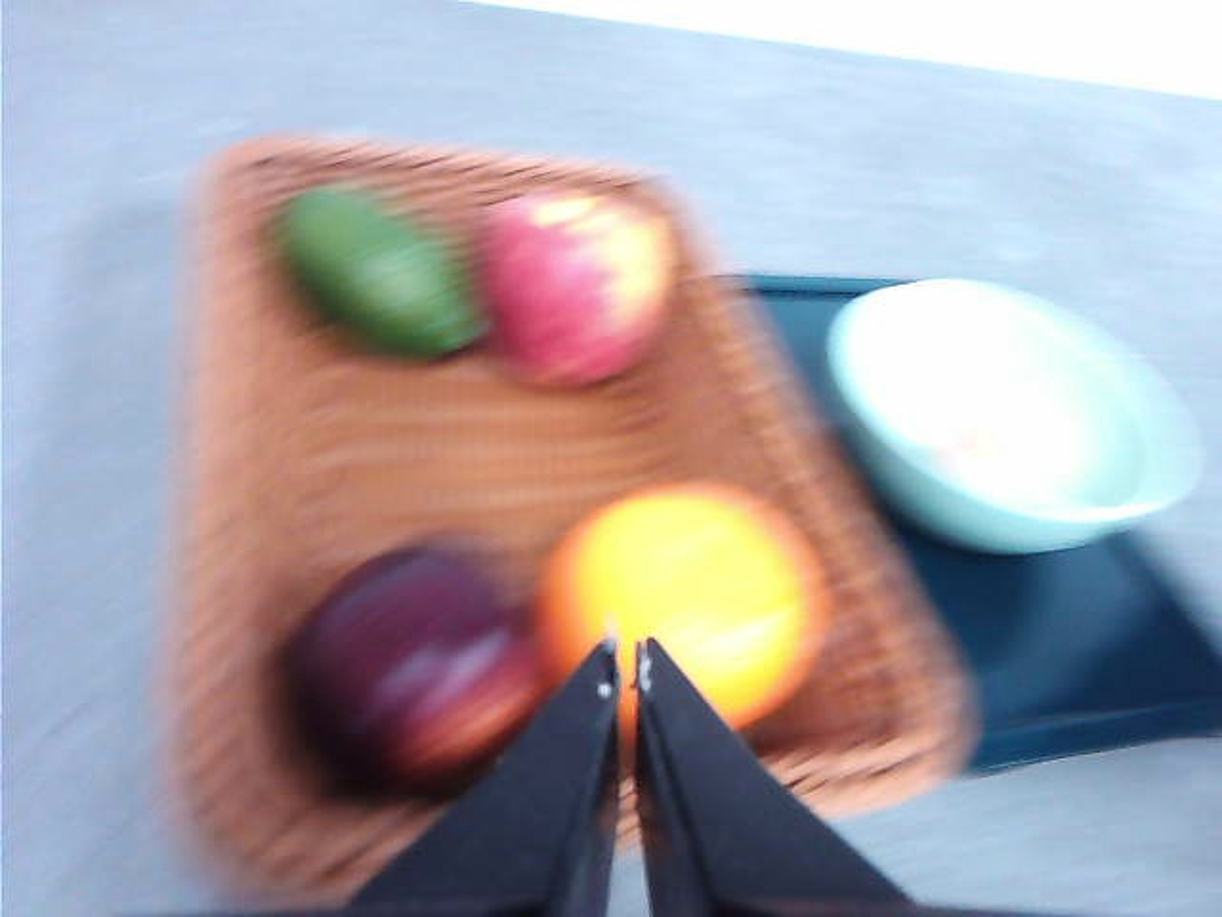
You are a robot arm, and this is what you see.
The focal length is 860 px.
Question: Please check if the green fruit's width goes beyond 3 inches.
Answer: No

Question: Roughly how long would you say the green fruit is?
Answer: 3.3 inches

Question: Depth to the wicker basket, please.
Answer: 12.4 inches

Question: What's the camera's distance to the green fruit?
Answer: 12.5 inches

